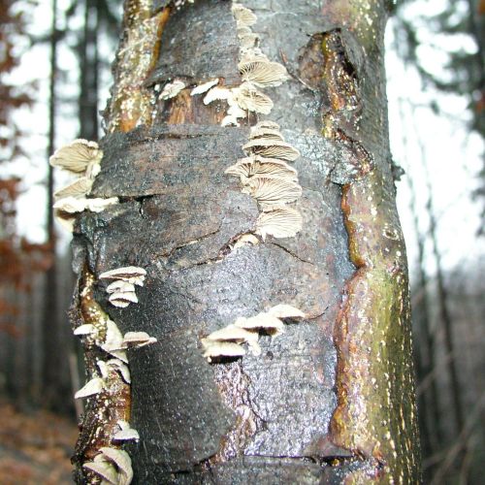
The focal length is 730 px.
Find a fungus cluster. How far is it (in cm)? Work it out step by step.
Position in the image: (271, 180)
Endpoints: (259, 122), (281, 237)
Size in the image = sqrt((281 - 259)**2 + (237 - 122)**2) = 117 px
True size ~ 5.1 cm
Depth = focal length * true size / size in the image = 730 * 5.1 / 117 = 31.8 cm
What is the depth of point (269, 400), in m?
0.292
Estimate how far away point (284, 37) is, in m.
0.352
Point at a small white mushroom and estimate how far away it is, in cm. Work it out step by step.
Position in the image: (262, 169)
Endpoints: (229, 167), (296, 171)
Size in the image = sqrt((296 - 229)**2 + (171 - 167)**2) = 67 px
True size ~ 3.0 cm
Depth = focal length * true size / size in the image = 730 * 3.0 / 67 = 32.7 cm
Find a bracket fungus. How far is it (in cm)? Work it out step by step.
Position in the image: (272, 190)
Endpoints: (242, 188), (301, 193)
Size in the image = sqrt((301 - 242)**2 + (193 - 188)**2) = 59 px
True size ~ 2.6 cm
Depth = focal length * true size / size in the image = 730 * 2.6 / 59 = 32.2 cm
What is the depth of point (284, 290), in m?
0.306
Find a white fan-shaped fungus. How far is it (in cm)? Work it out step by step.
Position in the image: (77, 156)
Endpoints: (48, 161), (102, 151)
Size in the image = sqrt((102 - 48)**2 + (161 - 151)**2) = 55 px
True size ~ 2.9 cm
Depth = focal length * true size / size in the image = 730 * 2.9 / 55 = 38.5 cm
